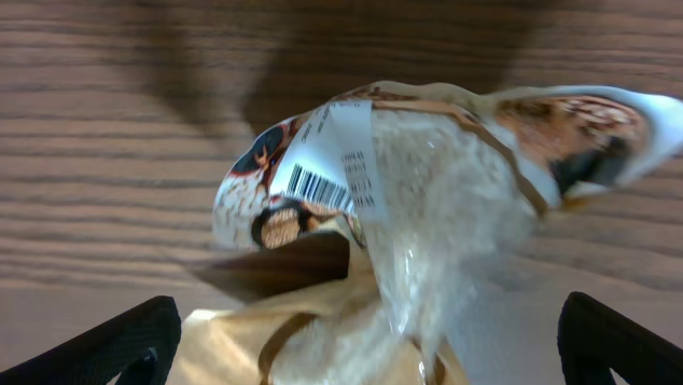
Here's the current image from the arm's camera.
Q1. Could you estimate how far the spot at 347,358 is from the camera? (in cm) Return JSON.
A1. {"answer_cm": 12.2}

Q2. What is the distance between the camera and the spot at 403,87? (in cm) Return JSON.
A2. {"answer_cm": 12.5}

Q3. What depth would a depth sensor at the camera report for the spot at 597,242? (in cm) Return JSON.
A3. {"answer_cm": 16.1}

Q4. From where this photo was taken, how far away is the spot at 111,352? (in cm) Return JSON.
A4. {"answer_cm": 7.0}

Q5. Is the spot at 670,270 set back farther from the camera than the spot at 587,73? Return JSON.
A5. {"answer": true}

Q6. Could you work out the distance between the spot at 111,352 and the spot at 587,73? (in cm) Return JSON.
A6. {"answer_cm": 17.0}

